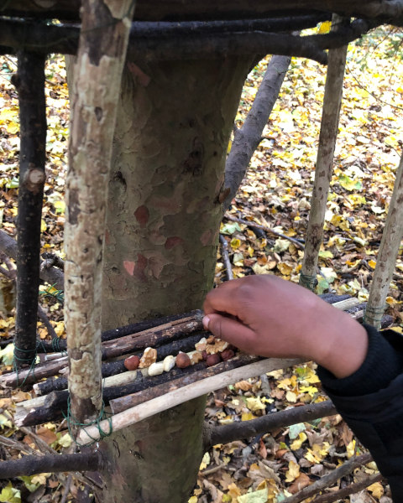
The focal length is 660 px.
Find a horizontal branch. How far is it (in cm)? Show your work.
Pixel: (181, 396)
Opposite edges: (77, 437), (295, 360)
Size in pixels = √((295 - 77)² + (437 - 360)²) = 231 px
Actual size ≈ 22.3 cm
Distance = focal length × actual size / size in pixels = 660 × 22.3 / 231 = 63.7 cm
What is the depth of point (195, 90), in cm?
62.2
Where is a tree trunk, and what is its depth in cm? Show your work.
Pixel: (164, 246)
Opposite edges: (144, 500), (178, 61)
Size in pixels = √((178 - 144)² + (500 - 61)²) = 440 px
Actual size ≈ 47.1 cm
Distance = focal length × actual size / size in pixels = 660 × 47.1 / 440 = 70.7 cm
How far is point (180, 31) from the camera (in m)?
0.559
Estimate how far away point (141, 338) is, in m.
0.715
